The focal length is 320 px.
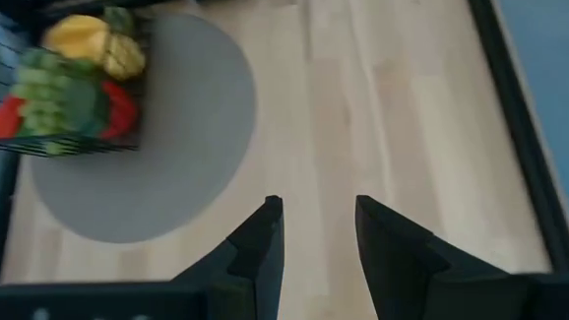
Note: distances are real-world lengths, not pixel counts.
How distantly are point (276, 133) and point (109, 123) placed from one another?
21.4 centimetres

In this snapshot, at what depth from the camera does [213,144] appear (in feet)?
1.507

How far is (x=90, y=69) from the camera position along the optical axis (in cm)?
43.1

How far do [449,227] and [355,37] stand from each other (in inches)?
11.45

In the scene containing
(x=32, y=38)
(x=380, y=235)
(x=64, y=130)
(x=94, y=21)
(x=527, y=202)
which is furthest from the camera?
(x=32, y=38)

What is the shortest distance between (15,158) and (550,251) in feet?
2.483

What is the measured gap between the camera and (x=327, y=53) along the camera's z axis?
1.536 ft

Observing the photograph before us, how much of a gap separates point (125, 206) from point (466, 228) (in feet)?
1.475

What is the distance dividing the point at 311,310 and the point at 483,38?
1.369ft

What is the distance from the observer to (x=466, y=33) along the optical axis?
436mm

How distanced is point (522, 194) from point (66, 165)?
63.2 cm

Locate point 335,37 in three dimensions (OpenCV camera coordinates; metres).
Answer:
(0.076, -0.182, 0.473)

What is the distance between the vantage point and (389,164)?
1.338 feet

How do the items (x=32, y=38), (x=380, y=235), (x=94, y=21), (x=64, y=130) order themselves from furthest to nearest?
(x=32, y=38)
(x=94, y=21)
(x=64, y=130)
(x=380, y=235)

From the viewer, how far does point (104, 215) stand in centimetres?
45.9

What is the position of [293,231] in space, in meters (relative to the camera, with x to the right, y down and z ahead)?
(0.012, 0.092, 0.407)

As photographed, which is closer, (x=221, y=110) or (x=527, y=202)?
(x=527, y=202)

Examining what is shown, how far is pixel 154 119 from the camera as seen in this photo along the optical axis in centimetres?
48.9

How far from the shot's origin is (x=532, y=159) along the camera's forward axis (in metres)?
0.368

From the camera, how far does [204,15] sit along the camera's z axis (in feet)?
1.736

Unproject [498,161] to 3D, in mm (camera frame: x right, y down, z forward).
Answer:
(262, 2, 383)

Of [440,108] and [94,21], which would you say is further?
[94,21]
